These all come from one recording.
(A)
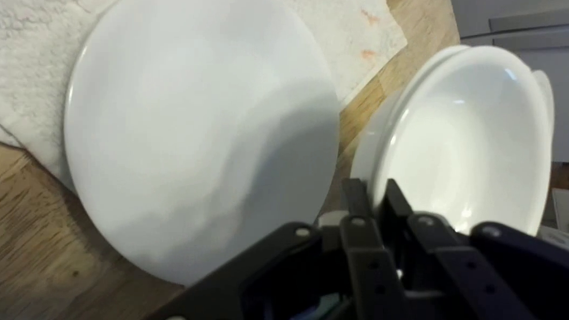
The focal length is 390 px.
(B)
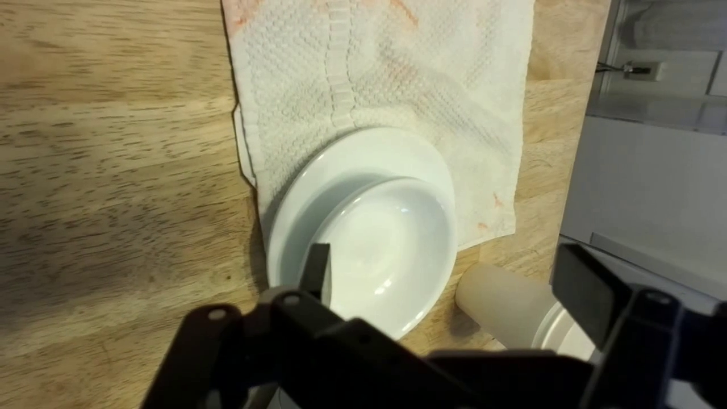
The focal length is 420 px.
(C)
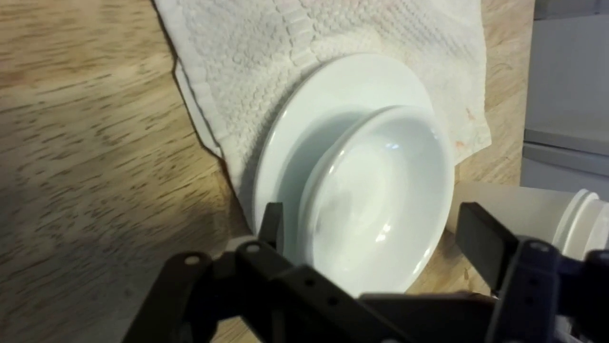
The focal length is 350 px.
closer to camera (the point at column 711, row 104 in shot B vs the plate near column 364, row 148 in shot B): the plate near column 364, row 148 in shot B
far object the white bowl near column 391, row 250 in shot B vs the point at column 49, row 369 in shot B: the white bowl near column 391, row 250 in shot B
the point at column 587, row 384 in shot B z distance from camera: 7.7 cm
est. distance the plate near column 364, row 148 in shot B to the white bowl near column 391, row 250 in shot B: 9.8 cm
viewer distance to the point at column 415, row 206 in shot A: 21.8 cm
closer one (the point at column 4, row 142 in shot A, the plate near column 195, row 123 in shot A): the point at column 4, row 142 in shot A
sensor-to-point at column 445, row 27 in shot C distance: 27.4 cm
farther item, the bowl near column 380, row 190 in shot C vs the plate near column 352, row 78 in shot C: the bowl
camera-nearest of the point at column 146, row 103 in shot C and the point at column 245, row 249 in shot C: the point at column 245, row 249 in shot C
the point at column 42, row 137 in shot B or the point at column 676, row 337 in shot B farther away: the point at column 42, row 137 in shot B
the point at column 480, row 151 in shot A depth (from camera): 21.5 cm
